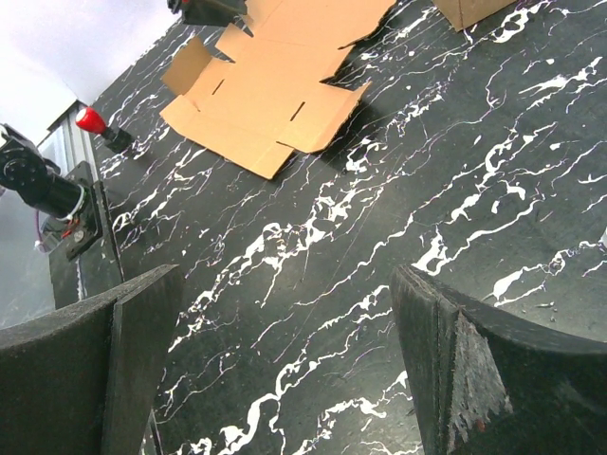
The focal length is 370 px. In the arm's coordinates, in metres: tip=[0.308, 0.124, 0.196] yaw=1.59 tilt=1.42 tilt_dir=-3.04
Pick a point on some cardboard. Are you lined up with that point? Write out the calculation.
Cardboard: at (260, 106)
Where the gripper would land, going straight down: (395, 353)
Gap right in the image ≈ -0.134 m
Gap up in the image ≈ 0.327 m
Image right, in the arm's axes = (cos(yaw), sin(yaw)) = (cos(1.59), sin(1.59)) = (-0.019, 1.000)
Image up, in the arm's axes = (-sin(yaw), cos(yaw)) = (-1.000, -0.019)
Move = gap right × image right + gap up × image up = -0.134 × (-0.019, 1.000) + 0.327 × (-1.000, -0.019) = (-0.324, -0.140) m
Target = tip + move = (0.308, 0.124) + (-0.324, -0.140) = (-0.016, -0.016) m
Length of the move = √((-0.324)² + (-0.140)²) = 0.353 m
Lined up (within 0.02 m)? 0.353 ≥ 0.02, so no
